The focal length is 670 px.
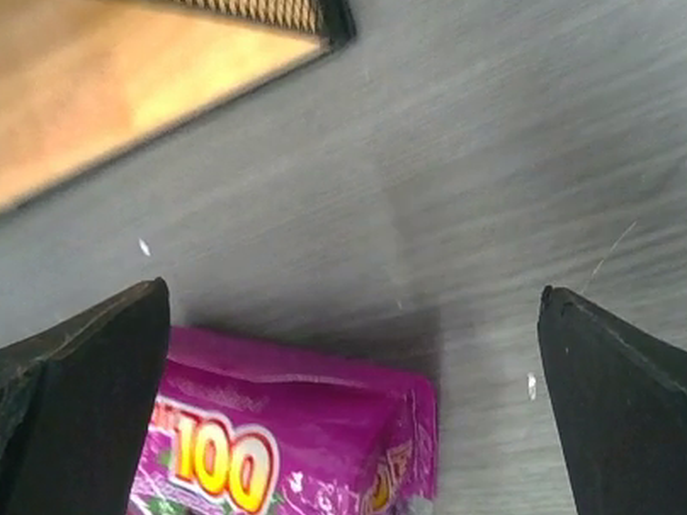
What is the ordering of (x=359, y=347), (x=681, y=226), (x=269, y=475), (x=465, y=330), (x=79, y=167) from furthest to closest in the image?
(x=79, y=167) > (x=359, y=347) > (x=465, y=330) > (x=269, y=475) > (x=681, y=226)

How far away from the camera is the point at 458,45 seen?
21.5cm

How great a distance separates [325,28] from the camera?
0.225 meters

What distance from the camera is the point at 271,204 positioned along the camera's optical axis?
0.267 metres

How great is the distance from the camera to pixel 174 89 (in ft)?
0.877

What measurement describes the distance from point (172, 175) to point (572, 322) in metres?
0.211

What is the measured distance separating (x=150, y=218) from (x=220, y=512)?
13.8cm

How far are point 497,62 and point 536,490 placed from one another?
0.469ft

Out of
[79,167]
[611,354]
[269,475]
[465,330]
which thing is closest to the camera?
[611,354]

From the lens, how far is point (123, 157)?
30.9cm

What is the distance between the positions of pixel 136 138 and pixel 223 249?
0.060 meters

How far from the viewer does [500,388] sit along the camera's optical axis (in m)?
0.227

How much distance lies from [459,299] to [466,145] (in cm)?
5.3

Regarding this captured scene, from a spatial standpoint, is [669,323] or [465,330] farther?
[465,330]

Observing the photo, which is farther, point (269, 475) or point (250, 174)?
point (250, 174)

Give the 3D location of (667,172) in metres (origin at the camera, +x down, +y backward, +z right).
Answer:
(-0.025, -0.189, 0.094)

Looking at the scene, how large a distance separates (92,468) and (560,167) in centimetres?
15.6

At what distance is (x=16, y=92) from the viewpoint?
321mm

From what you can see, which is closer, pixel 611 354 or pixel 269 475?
pixel 611 354

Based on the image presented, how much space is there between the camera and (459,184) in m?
0.223

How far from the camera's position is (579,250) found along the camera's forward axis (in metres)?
0.206

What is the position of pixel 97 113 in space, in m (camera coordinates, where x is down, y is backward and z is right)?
(-0.064, -0.293, -0.108)

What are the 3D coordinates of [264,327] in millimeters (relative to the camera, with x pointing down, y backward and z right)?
(29, -279, -33)
